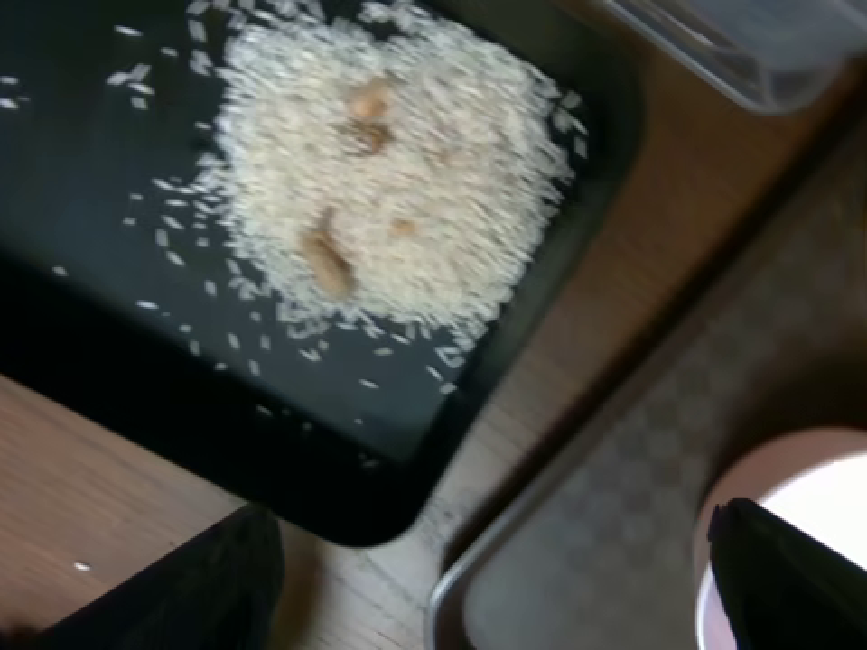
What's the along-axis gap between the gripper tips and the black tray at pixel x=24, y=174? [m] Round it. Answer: 0.15 m
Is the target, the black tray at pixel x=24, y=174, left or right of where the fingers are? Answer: Left
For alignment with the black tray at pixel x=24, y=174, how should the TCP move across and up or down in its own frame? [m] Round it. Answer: 0.18 m left; 0.03 m up
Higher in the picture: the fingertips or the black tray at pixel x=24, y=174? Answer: The black tray at pixel x=24, y=174
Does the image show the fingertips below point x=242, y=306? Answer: Yes
